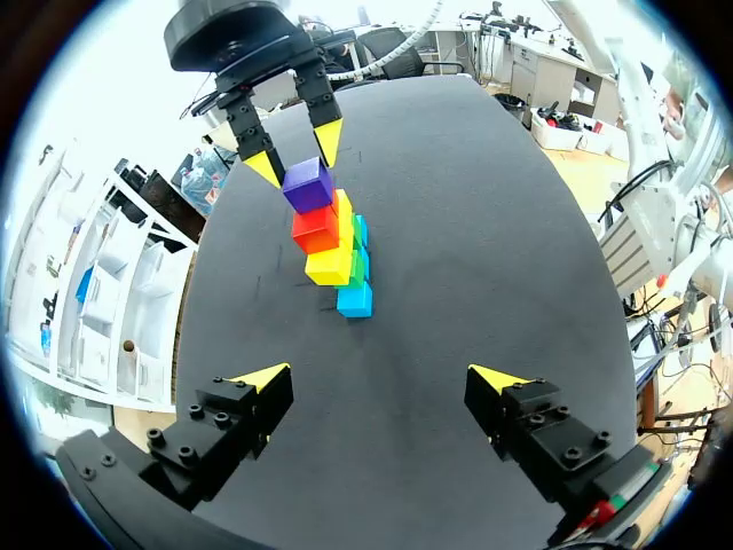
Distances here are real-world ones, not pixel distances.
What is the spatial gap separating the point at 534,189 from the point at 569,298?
0.174 meters

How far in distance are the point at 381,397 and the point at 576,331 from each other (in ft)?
0.765

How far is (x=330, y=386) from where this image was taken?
23.9cm

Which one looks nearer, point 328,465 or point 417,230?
point 328,465

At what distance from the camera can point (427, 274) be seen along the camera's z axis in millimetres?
270

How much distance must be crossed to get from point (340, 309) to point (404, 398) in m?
0.112

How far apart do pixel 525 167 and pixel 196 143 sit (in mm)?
2933

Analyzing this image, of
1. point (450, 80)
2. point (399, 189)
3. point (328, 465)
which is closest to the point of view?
point (328, 465)

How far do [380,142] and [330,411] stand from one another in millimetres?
433

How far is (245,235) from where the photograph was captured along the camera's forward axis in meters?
0.364

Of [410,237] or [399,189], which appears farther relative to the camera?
[399,189]

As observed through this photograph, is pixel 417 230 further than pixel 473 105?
No

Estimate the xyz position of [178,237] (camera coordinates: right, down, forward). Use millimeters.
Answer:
(-1353, -288, 1204)

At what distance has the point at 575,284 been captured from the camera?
224mm

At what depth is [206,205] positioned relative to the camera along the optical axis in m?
1.637

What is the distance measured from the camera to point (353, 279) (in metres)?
0.224

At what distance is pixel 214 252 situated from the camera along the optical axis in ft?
1.205

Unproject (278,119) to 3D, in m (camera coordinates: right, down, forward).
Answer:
(-0.298, -0.486, 0.567)

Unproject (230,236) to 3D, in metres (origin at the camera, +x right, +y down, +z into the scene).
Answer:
(-0.265, -0.079, 0.373)

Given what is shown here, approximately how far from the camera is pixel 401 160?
1.184 ft

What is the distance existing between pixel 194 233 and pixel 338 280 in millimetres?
2044

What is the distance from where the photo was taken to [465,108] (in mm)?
411

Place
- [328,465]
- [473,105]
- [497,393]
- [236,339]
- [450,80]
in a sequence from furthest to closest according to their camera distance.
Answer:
1. [450,80]
2. [473,105]
3. [236,339]
4. [328,465]
5. [497,393]
